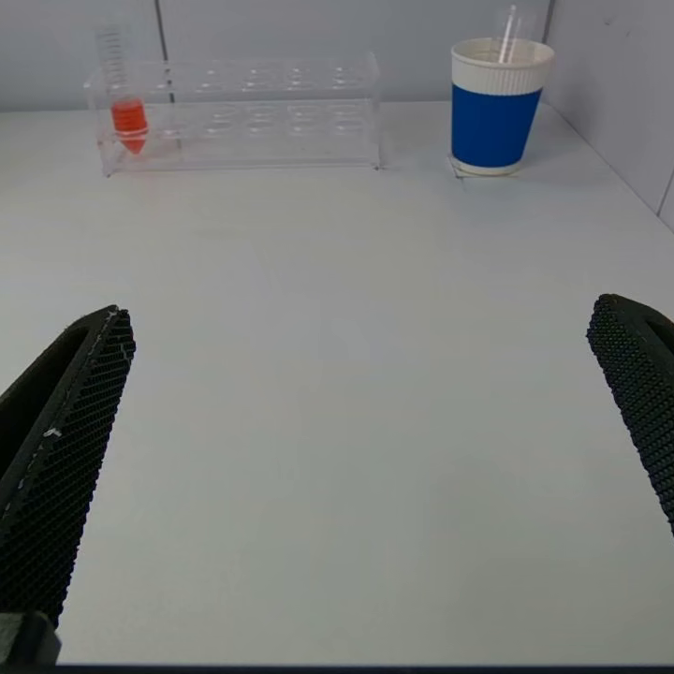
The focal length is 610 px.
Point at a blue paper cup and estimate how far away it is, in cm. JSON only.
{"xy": [494, 87], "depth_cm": 45.0}
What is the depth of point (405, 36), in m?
0.631
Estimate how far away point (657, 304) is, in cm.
36.3
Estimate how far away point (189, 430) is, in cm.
29.1
